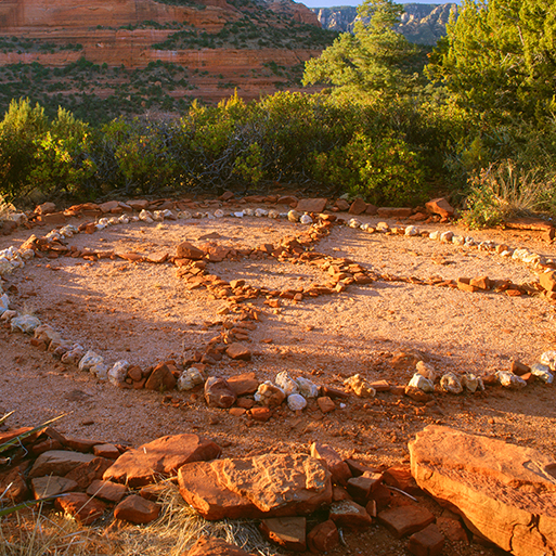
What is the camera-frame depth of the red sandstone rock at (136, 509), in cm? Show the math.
Edge pixels: (116, 505), (158, 516)
Real span across the line of sight ≈ 18.2 cm
Span in pixels = √((158 - 116)² + (516 - 505)²) = 43 px
Focal length ≈ 580 px
Distance = focal length × real span / span in pixels = 580 × 18.2 / 43 = 245.5 cm
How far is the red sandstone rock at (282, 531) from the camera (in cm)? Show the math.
Edge pixels: (259, 529), (305, 529)
Real span across the line of sight ≈ 18.7 cm
Span in pixels = 305 - 259 = 46 px
Distance = focal length × real span / span in pixels = 580 × 18.7 / 46 = 235.8 cm
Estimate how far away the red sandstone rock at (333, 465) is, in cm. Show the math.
Edge pixels: (313, 442), (346, 483)
Real span across the line of sight ≈ 24.8 cm
Span in pixels = √((346 - 313)² + (483 - 442)²) = 53 px
Distance = focal length × real span / span in pixels = 580 × 24.8 / 53 = 271.4 cm
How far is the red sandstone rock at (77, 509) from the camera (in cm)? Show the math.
Edge pixels: (57, 497), (100, 517)
Real span across the line of sight ≈ 20.2 cm
Span in pixels = √((100 - 57)² + (517 - 497)²) = 47 px
Distance = focal length × real span / span in pixels = 580 × 20.2 / 47 = 249.3 cm
